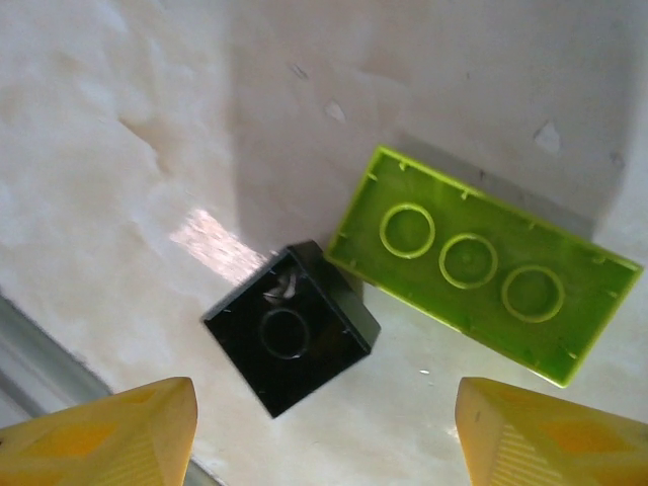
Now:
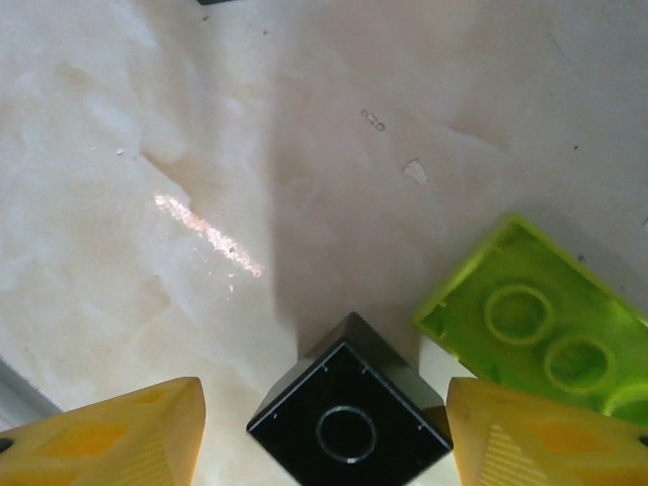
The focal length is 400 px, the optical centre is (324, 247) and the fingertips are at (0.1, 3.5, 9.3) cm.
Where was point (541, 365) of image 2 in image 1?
[436, 268]
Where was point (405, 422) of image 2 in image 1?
[333, 326]
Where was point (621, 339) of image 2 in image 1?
[499, 234]
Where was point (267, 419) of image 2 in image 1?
[221, 313]
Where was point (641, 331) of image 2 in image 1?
[516, 225]
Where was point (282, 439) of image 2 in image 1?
[232, 335]
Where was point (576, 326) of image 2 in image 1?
[460, 228]
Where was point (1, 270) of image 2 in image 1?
[13, 228]
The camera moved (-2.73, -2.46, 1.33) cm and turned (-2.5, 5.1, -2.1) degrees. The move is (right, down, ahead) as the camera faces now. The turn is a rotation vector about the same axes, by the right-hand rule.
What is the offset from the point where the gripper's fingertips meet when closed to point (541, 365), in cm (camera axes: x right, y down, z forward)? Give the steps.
In image 1: (436, 268)
Lens distortion: small
With the camera's turn undone = (436, 268) rotated by (2.5, -5.1, 2.1) degrees = (398, 254)
Parallax in x = 398 - 541 = -143 px
Pixels from centre = 398 - 324 = 74 px
Depth = (focal length · move right - pixels from centre · move ahead) / parallax = (400 · (-2.73) - 74 · 1.33) / (-143) = (-1092 - 98.42) / (-143) = -1190.42 / (-143) = 8.3 cm
Right of the camera = (x - centre x) · depth / focal length = (541 - 324) · 8.3 / 400 = 4.5 cm
Down from the camera = (y - centre y) · depth / focal length = (365 - 247) · 8.3 / 400 = 2.4 cm
From the fingertips = (right, down, depth) - fingertips = (4.5, 2.4, 8.3) - (0.1, 3.5, 9.3) = (4.4, -1.1, -1.0) cm
Between the fingers? maybe
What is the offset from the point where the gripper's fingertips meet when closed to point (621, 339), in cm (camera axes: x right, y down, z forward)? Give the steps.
In image 1: (499, 234)
Lens distortion: small
With the camera's turn undone = (499, 234) rotated by (2.5, -5.1, 2.1) degrees = (459, 223)
Parallax in x = 459 - 621 = -162 px
Pixels from centre = 459 - 324 = 135 px
Depth = (focal length · move right - pixels from centre · move ahead) / parallax = (400 · (-2.73) - 135 · 1.33) / (-162) = (-1092 - 179.55) / (-162) = -1271.55 / (-162) = 7.8 cm
Right of the camera = (x - centre x) · depth / focal length = (621 - 324) · 7.8 / 400 = 5.8 cm
Down from the camera = (y - centre y) · depth / focal length = (339 - 247) · 7.8 / 400 = 1.8 cm
From the fingertips = (right, down, depth) - fingertips = (5.8, 1.8, 7.8) - (0.1, 3.5, 9.3) = (5.7, -1.7, -1.5) cm
Between the fingers? no
